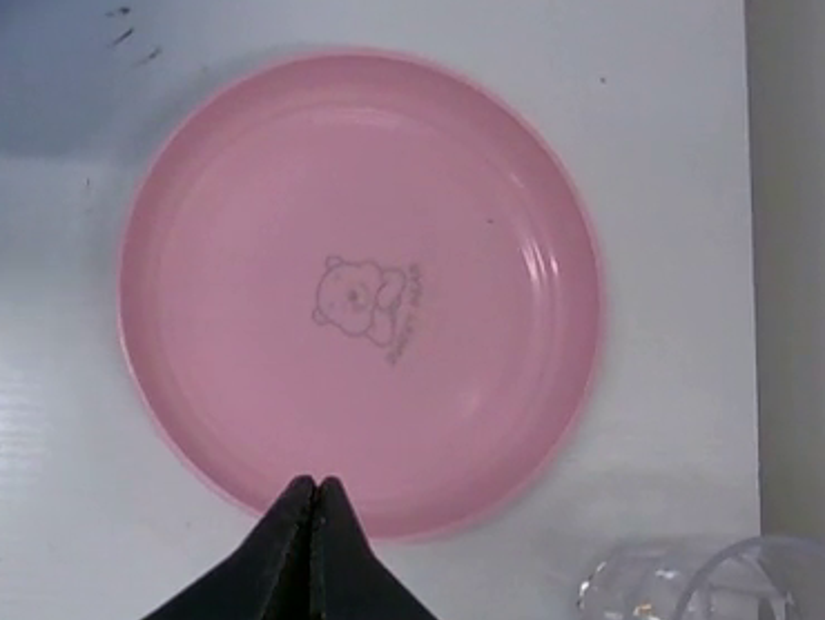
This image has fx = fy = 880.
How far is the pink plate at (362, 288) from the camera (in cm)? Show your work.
Real span ~ 19.7 cm
Edge pixels: (125, 239), (598, 342)
Span in the image = sqrt((598 - 125)**2 + (342 - 239)**2) = 484 px
Depth = focal length * real span / span in the image = 880 * 19.7 / 484 = 35.8 cm
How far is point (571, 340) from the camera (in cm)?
37.2
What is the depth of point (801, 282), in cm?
41.0
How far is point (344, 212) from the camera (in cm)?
36.6
